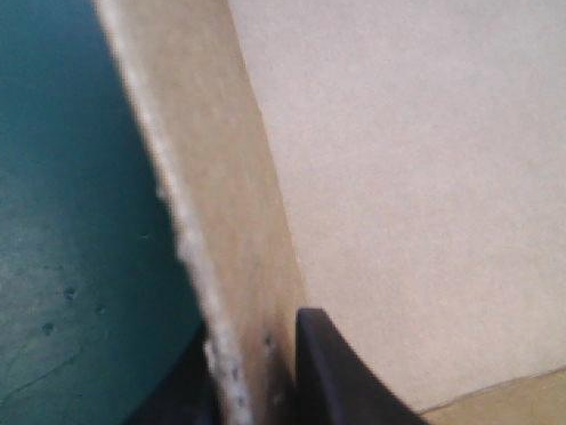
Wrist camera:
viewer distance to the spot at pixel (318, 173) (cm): 18
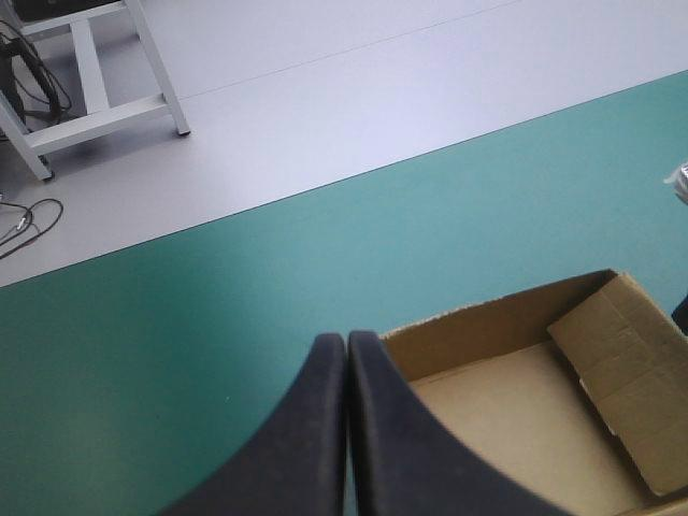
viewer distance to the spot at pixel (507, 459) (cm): 51
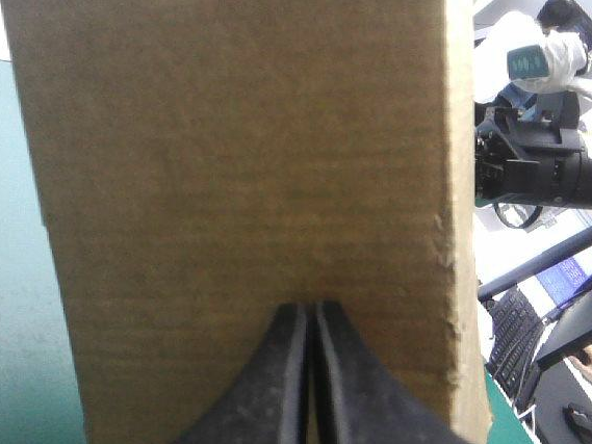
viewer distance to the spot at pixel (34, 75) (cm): 12
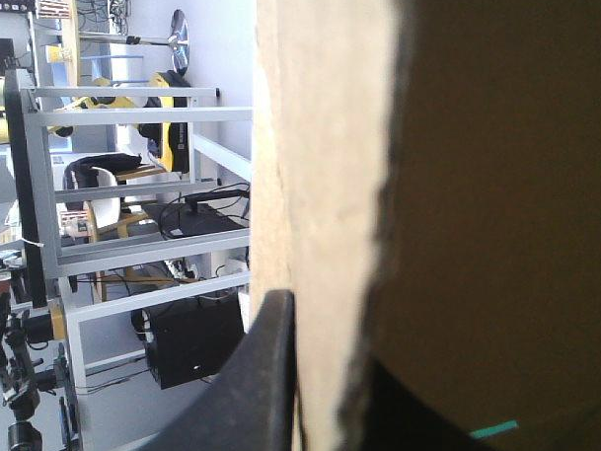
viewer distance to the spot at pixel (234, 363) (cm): 9
